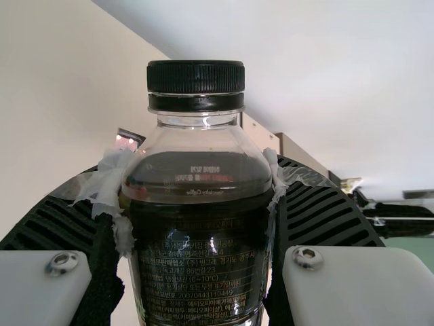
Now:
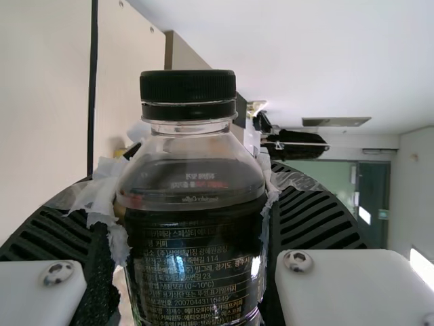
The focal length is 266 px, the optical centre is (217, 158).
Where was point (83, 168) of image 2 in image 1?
hidden
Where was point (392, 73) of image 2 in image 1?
out of view
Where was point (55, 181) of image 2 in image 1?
hidden
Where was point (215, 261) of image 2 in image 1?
moved
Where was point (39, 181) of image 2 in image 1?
hidden
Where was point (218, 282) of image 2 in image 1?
moved
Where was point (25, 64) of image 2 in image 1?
hidden
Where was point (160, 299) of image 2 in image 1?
on the gripper
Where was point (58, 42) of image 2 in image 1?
hidden
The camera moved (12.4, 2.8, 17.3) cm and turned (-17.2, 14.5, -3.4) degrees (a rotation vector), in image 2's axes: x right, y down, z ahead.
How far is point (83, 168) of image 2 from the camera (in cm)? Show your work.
Match in image 1: hidden, so can't triangulate
Depth ≈ 53.3 cm
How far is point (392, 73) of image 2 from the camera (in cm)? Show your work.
Match in image 1: out of view, so can't triangulate
Depth ≈ 108.4 cm
